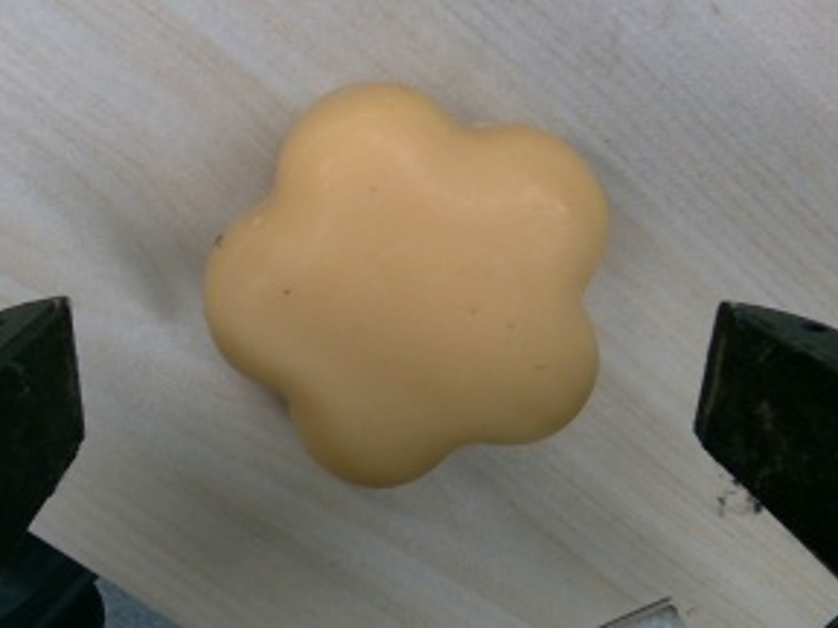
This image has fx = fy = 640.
Ignore everything else; how wide is the orange flower-shaped soap at (411, 280)?
Answer:
approx. 5.8cm
How far is the orange flower-shaped soap at (411, 280) from where the picture was taken?
Answer:
approx. 9.4cm
